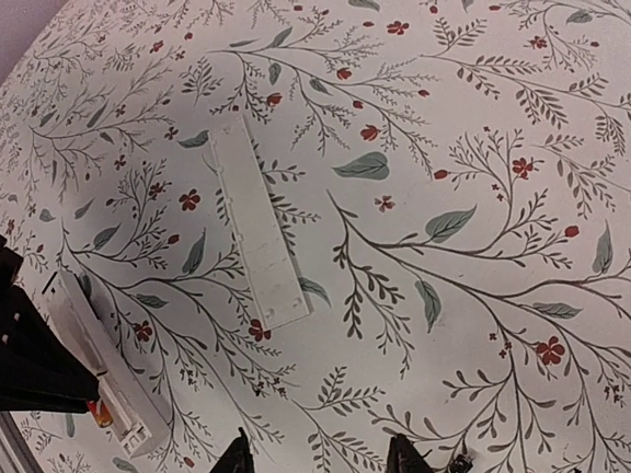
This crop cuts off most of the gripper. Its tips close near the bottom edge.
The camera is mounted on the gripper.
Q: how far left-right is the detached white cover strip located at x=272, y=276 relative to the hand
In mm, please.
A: Approximately 25 mm left.
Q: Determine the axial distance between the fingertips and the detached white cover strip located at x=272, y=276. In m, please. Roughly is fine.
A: 0.13 m more.
